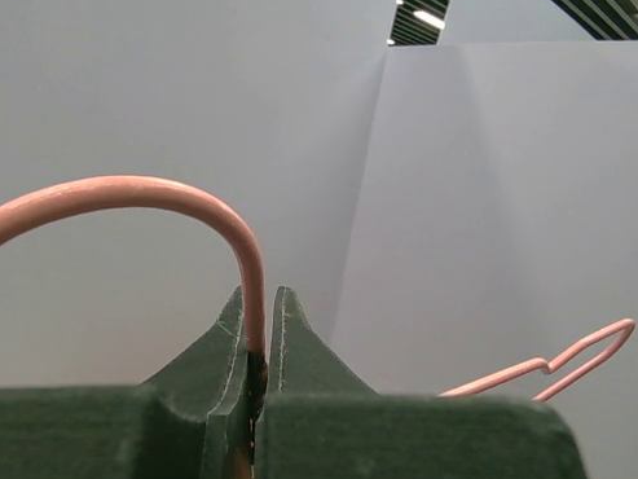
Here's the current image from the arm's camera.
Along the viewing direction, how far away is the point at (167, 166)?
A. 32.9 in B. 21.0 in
A
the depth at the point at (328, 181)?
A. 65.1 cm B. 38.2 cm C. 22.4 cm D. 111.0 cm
D
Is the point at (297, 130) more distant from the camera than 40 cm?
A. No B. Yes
B
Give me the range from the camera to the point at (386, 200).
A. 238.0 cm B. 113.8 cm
B
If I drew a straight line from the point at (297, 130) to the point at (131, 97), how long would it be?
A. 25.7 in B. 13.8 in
B
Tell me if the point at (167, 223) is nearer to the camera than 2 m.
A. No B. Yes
B
